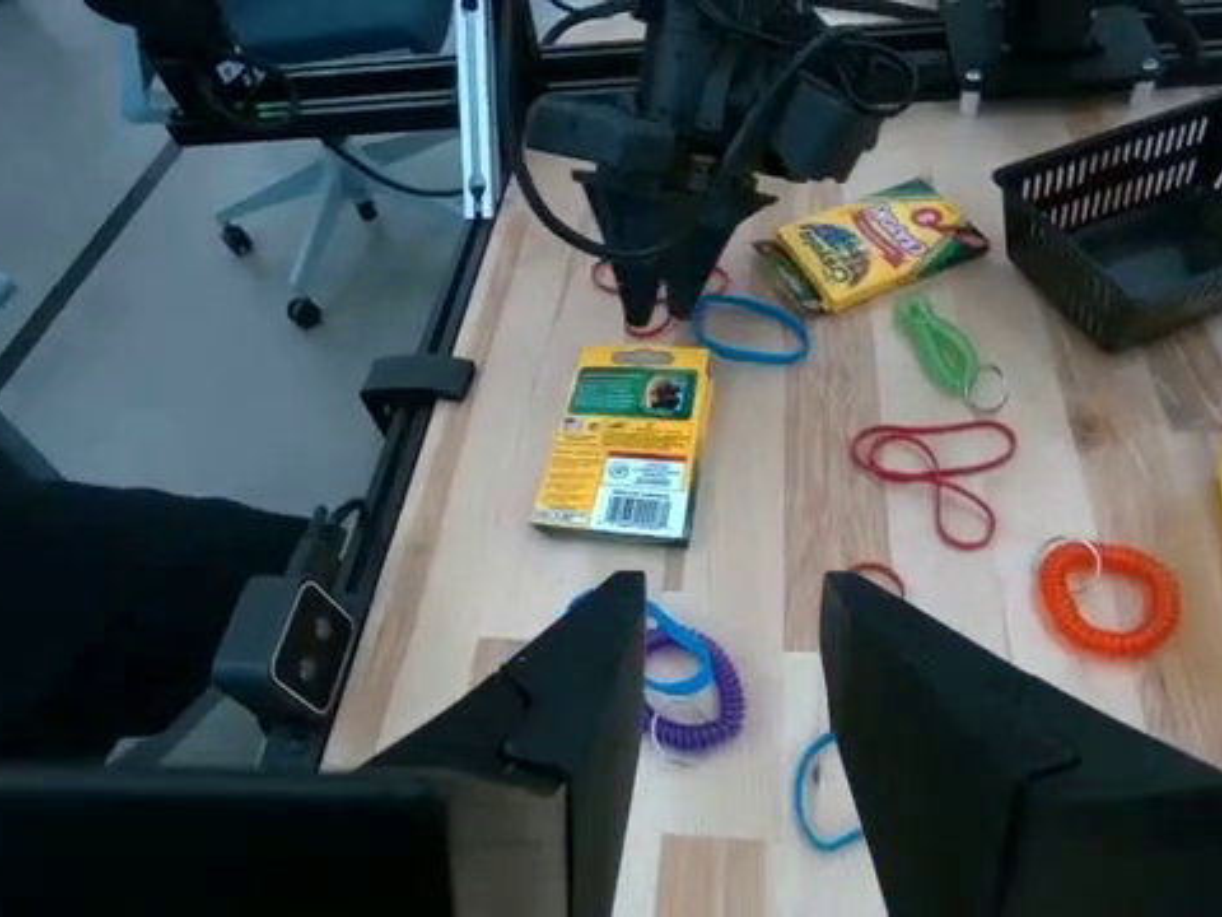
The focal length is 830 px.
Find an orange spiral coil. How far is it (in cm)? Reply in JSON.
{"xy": [1075, 556], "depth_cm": 34.5}
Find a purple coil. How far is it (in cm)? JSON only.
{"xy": [686, 737], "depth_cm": 31.9}
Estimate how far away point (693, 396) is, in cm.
41.4
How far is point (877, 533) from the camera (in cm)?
36.8
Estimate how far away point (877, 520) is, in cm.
37.3
